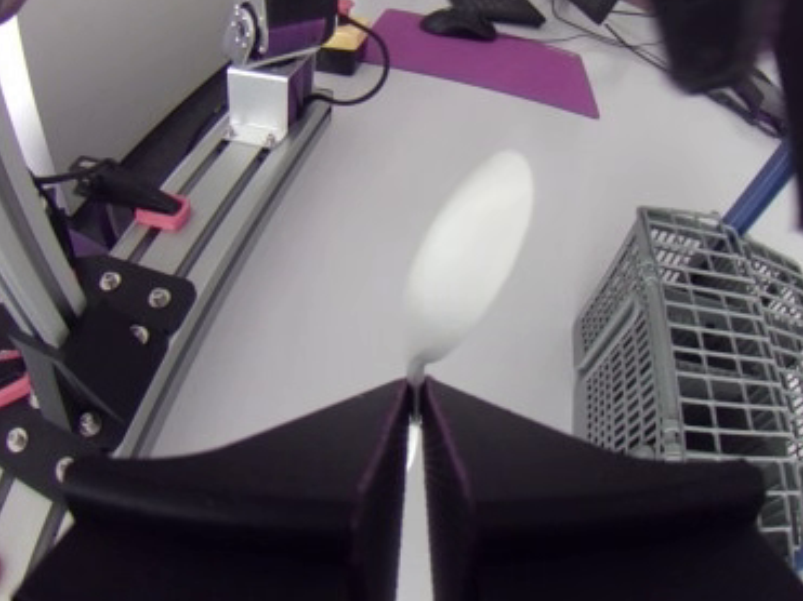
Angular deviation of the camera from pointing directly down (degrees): 39 degrees
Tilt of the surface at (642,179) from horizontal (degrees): 0 degrees
